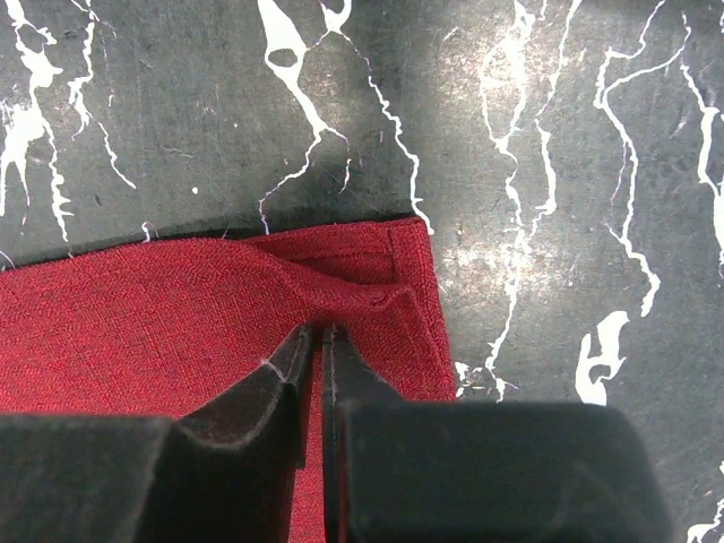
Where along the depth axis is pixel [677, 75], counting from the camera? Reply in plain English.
It's roughly 4.8 inches from the lens.
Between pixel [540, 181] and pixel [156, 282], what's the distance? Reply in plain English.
I'd say 4.5 inches.
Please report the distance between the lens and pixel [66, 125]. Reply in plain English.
Depth: 5.2 inches.
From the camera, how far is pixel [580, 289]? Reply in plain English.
It's roughly 5.7 inches from the lens.
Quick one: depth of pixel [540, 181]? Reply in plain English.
Roughly 5.2 inches from the viewpoint.
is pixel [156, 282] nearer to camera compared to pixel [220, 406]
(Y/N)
N.
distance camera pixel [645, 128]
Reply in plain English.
I'd say 5.0 inches.
